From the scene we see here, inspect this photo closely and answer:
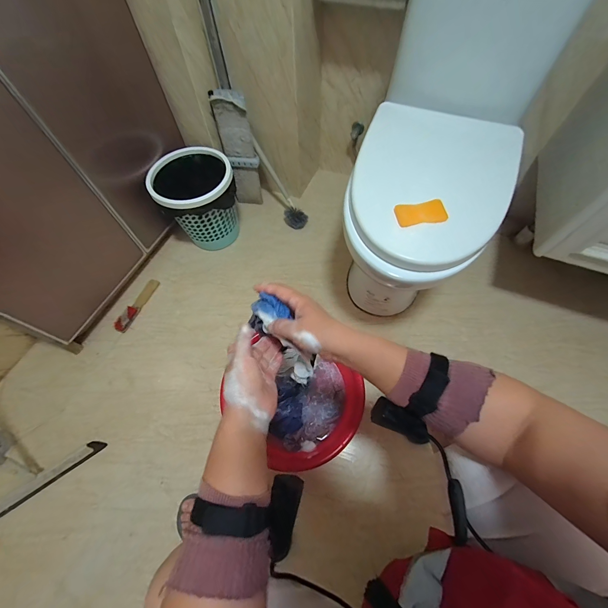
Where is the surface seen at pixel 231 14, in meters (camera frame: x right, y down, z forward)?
(-0.202, -0.800, 0.761)

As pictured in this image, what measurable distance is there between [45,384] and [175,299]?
0.445 meters

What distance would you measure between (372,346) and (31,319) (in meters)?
0.898

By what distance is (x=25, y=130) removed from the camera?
0.600 meters

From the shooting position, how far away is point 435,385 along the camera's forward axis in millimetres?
307

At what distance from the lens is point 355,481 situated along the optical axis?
28.68 inches

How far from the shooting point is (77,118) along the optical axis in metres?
1.058

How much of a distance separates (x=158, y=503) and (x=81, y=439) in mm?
289

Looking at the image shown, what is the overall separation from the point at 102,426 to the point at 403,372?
879 mm

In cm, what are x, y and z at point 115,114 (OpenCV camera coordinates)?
(-76.4, -76.8, 111.8)

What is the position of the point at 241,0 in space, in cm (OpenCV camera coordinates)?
(-16.5, -79.9, 72.4)

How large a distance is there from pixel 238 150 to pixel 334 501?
1.133 meters

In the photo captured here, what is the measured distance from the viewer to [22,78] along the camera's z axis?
0.931 metres

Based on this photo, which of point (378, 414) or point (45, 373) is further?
point (45, 373)

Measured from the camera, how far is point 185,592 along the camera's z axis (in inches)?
9.28

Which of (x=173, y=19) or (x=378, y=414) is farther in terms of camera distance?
(x=173, y=19)

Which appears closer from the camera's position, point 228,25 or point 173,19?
point 173,19

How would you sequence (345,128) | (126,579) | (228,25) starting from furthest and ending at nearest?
(345,128) > (228,25) > (126,579)

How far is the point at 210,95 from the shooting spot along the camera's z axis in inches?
33.54

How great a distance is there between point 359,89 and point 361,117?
0.281ft

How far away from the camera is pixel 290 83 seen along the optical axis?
0.815 meters

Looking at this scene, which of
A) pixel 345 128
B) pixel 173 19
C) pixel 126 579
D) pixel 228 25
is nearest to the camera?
pixel 126 579

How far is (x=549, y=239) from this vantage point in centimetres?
68.8
